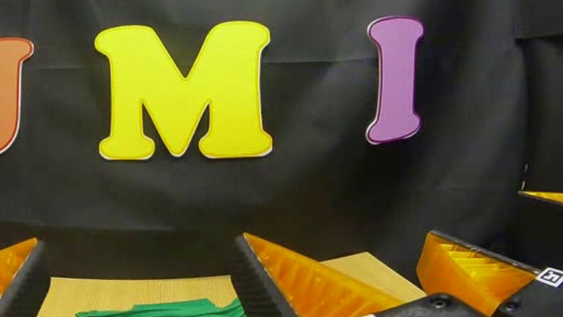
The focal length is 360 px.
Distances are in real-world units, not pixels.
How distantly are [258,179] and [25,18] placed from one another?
1.985 feet

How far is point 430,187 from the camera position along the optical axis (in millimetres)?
785

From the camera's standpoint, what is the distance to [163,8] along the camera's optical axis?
22.04 inches

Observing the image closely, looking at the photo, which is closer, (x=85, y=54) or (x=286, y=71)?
(x=85, y=54)

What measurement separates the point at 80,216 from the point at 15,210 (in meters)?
0.139

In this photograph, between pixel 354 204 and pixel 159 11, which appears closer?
pixel 159 11

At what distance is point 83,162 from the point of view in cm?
58.2

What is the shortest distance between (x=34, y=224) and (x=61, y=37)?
44.3 centimetres

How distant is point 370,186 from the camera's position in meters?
0.808

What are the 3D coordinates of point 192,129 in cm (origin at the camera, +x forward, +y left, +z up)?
(64.0, 16.6, 6.1)

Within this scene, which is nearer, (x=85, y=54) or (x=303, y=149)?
(x=85, y=54)

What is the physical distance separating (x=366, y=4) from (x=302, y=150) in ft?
1.249

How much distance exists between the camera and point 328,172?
76.3 centimetres

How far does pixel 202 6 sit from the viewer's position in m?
0.584

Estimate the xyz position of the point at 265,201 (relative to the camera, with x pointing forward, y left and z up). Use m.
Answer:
(0.746, 0.030, -0.104)

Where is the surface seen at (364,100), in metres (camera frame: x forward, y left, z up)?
(0.737, -0.183, 0.130)

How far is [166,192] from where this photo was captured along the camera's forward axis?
65.7 cm

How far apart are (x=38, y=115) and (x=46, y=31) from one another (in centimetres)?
19.0

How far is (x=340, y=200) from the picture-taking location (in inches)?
31.31

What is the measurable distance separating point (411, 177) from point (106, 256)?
0.704 meters

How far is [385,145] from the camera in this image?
78.7 centimetres
